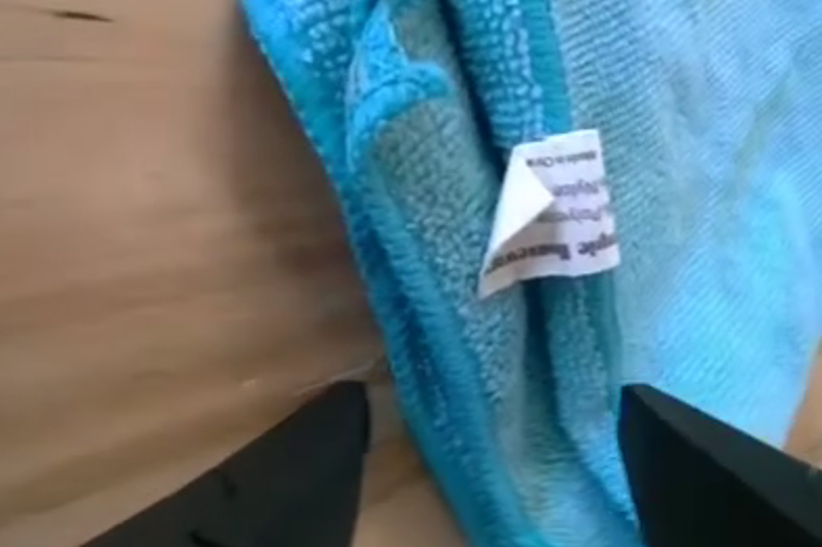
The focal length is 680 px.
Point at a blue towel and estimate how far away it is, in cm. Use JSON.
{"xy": [658, 32], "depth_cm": 15.6}
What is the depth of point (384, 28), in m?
0.101
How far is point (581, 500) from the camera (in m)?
0.146
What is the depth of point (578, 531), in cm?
14.5
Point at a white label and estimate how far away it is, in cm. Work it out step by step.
Position in the image: (551, 239)
Endpoints: (527, 144), (550, 274)
Apparent size = sqrt((550 - 527)^2 + (274 - 144)^2) = 132 px
True size ≈ 2.3 cm
Depth = focal length * true size / apparent size = 680 * 2.3 / 132 = 11.8 cm
